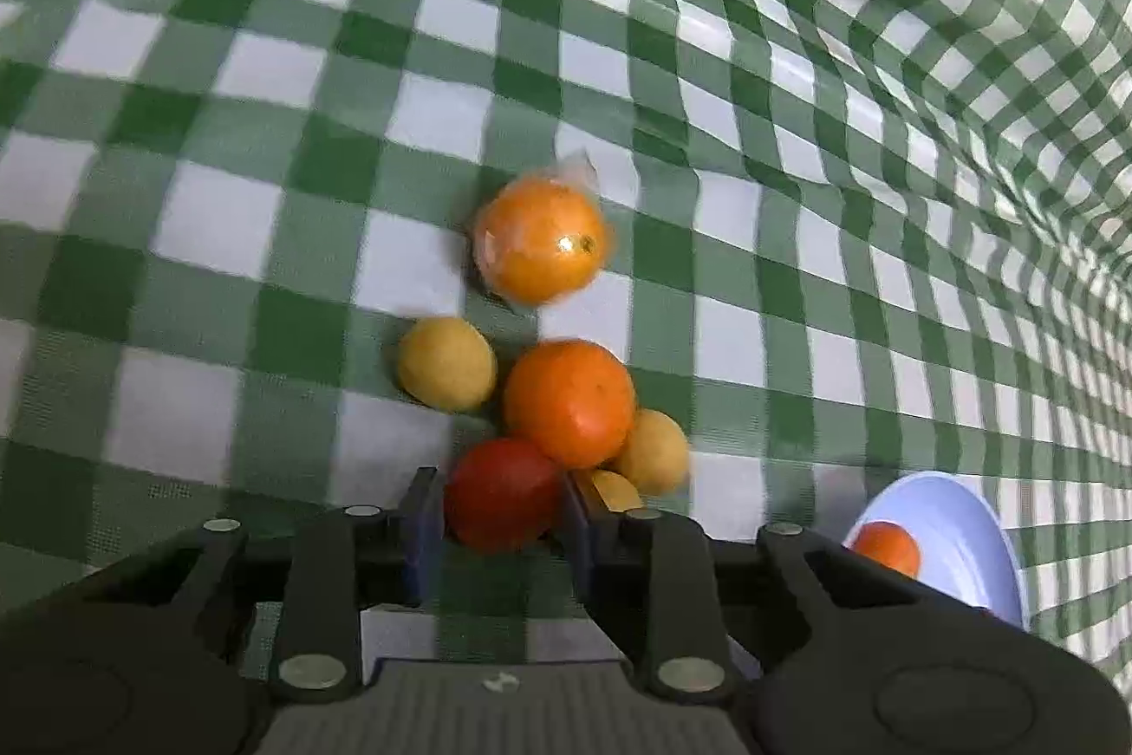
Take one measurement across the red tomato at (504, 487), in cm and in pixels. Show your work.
Physical size ≈ 2.9 cm
Edge pixels: (483, 552), (521, 440)
Size in the image = √((521 - 483)² + (552 - 440)²) = 118 px
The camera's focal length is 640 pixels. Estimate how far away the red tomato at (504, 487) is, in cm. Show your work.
Distance from the camera = focal length · physical size / size in the image = 640 · 2.9 / 118 = 15.7 cm
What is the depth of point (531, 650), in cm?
16.9
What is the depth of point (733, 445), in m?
0.22
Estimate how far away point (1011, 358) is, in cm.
32.9
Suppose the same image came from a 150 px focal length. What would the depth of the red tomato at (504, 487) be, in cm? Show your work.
Distance from the camera = focal length · physical size / size in the image = 150 · 2.9 / 118 = 3.7 cm
